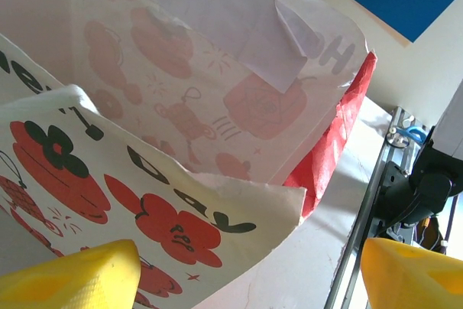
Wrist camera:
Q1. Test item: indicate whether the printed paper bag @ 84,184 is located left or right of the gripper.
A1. left

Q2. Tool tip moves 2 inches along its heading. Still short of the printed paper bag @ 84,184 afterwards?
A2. no

